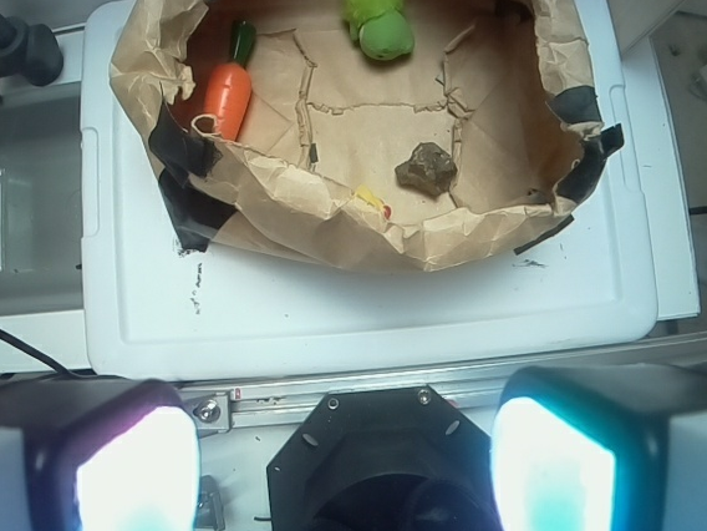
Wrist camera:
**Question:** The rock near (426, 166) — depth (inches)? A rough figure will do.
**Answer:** 11 inches.

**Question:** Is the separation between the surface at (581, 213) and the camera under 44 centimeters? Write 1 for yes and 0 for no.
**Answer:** 1

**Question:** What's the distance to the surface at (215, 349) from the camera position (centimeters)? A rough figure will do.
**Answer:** 29 centimeters.

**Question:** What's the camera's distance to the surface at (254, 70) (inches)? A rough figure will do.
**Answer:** 12 inches.

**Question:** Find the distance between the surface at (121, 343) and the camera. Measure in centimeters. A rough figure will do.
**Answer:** 29 centimeters.

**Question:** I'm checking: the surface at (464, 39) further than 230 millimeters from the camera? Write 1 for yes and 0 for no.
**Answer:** 1

